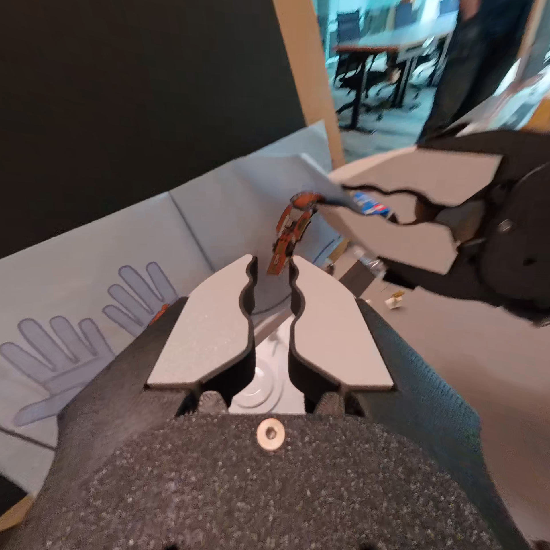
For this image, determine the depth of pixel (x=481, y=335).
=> I'd estimate 33.4 centimetres.
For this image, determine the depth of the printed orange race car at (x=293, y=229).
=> I'd estimate 17.4 centimetres.
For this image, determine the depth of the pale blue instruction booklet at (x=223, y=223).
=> I'd estimate 15.4 centimetres.
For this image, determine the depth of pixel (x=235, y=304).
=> I'd estimate 9.0 centimetres.
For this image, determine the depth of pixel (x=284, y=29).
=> I'd estimate 16.0 centimetres.
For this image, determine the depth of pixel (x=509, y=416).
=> I'd estimate 26.7 centimetres.
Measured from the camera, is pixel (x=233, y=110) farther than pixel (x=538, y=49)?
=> No
